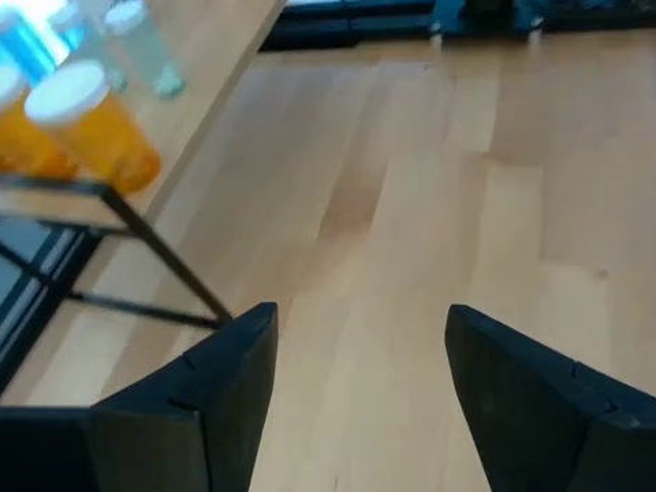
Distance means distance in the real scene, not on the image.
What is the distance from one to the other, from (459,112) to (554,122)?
0.09 meters

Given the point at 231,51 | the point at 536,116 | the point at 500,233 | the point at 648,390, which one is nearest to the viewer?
the point at 648,390

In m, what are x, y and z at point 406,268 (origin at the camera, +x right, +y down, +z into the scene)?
(0.065, 0.019, 0.370)

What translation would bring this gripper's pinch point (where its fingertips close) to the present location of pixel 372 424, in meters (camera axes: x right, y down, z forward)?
(0.022, 0.104, 0.197)

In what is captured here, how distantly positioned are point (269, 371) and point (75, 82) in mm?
220

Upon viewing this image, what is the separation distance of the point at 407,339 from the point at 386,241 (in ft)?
0.31

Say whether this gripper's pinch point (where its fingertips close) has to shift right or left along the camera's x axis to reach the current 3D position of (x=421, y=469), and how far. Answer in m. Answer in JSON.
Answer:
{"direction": "right", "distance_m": 0.051}

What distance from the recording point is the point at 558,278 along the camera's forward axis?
0.34m

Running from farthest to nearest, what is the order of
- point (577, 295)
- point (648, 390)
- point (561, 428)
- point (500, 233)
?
point (500, 233), point (577, 295), point (648, 390), point (561, 428)

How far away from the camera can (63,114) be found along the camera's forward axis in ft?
0.73

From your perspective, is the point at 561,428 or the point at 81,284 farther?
the point at 81,284

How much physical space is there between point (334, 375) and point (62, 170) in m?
0.24

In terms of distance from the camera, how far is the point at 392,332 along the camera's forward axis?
0.34 m

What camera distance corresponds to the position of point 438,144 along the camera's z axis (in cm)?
44.1

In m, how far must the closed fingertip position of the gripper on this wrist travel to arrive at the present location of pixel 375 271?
0.27

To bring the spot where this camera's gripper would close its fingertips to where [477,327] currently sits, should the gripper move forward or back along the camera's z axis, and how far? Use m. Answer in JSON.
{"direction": "back", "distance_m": 0.022}

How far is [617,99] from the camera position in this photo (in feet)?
1.39

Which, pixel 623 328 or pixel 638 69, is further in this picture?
pixel 638 69

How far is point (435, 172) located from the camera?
1.382ft

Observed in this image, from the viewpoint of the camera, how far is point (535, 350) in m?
0.08

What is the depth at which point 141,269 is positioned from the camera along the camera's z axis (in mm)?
437

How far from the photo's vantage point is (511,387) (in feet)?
0.24

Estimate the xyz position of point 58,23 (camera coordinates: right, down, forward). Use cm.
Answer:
(-18.8, -15.5, 30.4)

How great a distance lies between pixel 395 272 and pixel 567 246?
13.6 centimetres

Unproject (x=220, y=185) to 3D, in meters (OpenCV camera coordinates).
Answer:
(-0.117, -0.066, 0.480)

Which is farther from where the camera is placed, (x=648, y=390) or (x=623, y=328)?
(x=623, y=328)

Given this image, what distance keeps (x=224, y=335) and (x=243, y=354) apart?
0.01 metres
